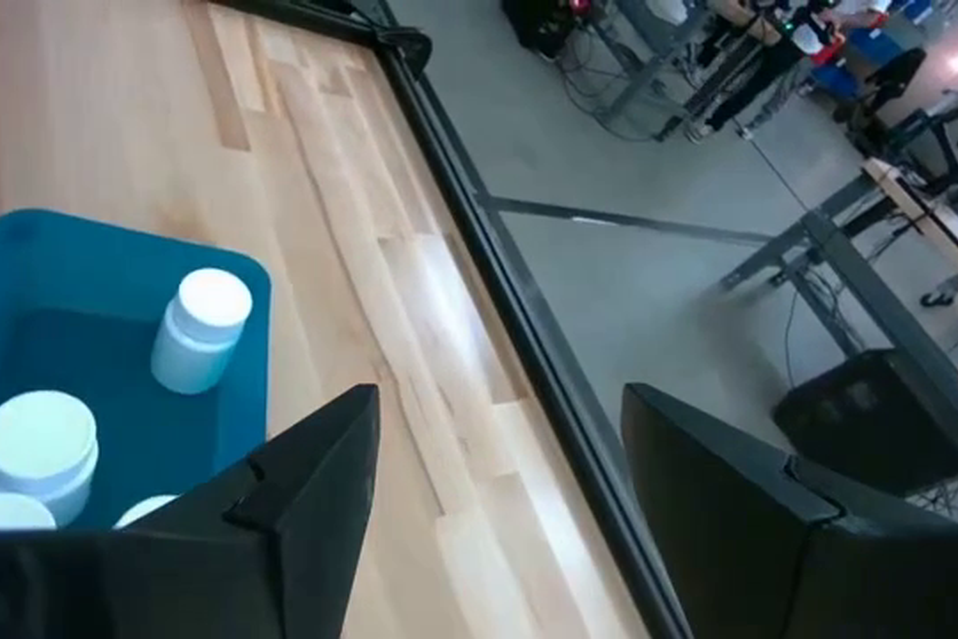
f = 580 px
The bottle located at [208, 307] has a width of 1.5 inches.
In the real scene, the round white cap located at [4, 512] and the bottle located at [208, 307] are separated by 4.6 inches, point to point.
In this photo, of the bottle located at [208, 307] and the round white cap located at [4, 512], the one closer to the camera is the round white cap.
